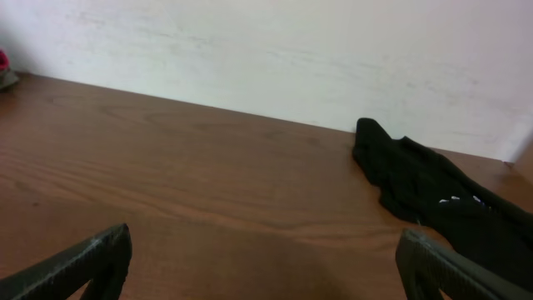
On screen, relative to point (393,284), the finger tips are higher.
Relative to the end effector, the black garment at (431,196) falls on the right.
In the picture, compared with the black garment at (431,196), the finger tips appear lower.
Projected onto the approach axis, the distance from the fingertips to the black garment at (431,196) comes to 264 mm.
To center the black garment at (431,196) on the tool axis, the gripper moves 248 mm right and 159 mm down.
